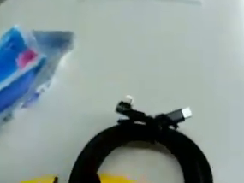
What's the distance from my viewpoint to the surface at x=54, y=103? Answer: 174 mm
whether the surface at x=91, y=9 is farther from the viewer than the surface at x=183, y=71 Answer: yes
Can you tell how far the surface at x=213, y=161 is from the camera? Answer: 126 mm
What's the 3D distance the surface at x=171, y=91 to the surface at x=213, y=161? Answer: 79 mm
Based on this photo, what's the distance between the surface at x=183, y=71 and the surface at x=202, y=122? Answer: 66 mm
